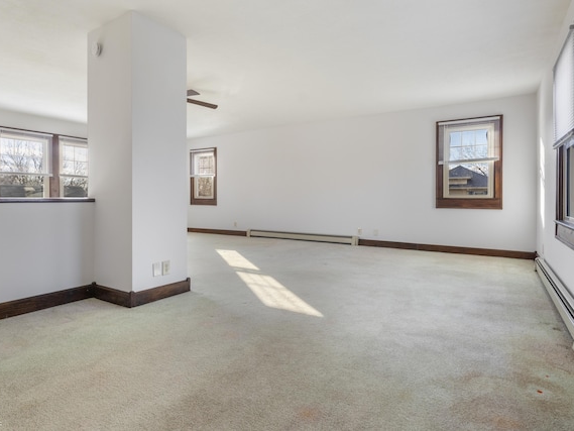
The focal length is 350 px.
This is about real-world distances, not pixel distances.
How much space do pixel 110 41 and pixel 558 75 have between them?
424 cm

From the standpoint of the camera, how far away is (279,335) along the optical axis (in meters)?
2.41

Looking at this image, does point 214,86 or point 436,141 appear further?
point 436,141

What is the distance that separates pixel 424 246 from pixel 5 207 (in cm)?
591

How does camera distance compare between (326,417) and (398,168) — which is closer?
(326,417)

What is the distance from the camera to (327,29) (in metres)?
3.37

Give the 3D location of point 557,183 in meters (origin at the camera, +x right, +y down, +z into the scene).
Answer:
(2.80, -0.33, 3.57)

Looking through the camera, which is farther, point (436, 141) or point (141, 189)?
point (436, 141)

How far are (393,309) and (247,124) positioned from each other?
19.2 feet

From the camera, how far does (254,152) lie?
8.41 m

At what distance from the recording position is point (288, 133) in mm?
7884

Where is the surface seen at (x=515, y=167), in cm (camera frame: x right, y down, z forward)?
(367, -77, 552)

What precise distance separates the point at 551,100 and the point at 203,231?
774 cm

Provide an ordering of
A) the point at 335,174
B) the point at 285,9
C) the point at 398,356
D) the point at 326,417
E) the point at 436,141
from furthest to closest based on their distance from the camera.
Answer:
the point at 335,174
the point at 436,141
the point at 285,9
the point at 398,356
the point at 326,417

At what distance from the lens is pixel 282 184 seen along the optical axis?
26.3 ft

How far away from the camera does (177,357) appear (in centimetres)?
207

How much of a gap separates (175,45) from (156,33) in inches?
8.3

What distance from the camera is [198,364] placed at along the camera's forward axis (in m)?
1.98

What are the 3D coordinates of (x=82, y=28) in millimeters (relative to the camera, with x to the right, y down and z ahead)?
(-1928, -1758, 3329)

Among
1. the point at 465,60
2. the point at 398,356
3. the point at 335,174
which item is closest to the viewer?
the point at 398,356

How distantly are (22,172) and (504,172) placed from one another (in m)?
8.69

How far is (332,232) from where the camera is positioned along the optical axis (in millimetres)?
7358

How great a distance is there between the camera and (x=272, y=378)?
1.83m
